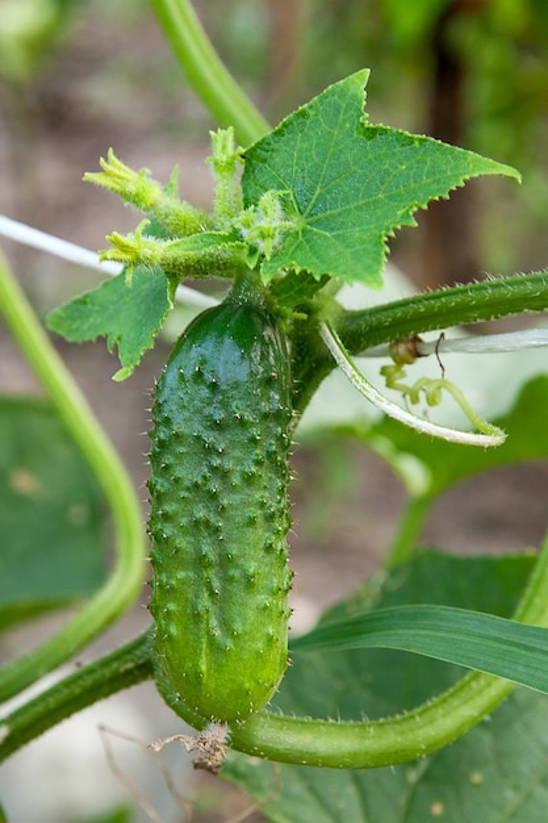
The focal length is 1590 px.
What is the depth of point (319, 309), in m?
0.41
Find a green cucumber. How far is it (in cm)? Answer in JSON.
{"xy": [224, 512], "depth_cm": 37.9}
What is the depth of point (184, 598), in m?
0.38
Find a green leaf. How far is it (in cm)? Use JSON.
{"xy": [350, 184], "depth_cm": 37.2}
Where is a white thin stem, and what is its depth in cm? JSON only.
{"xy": [393, 406], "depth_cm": 38.9}
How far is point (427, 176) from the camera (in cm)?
36.1
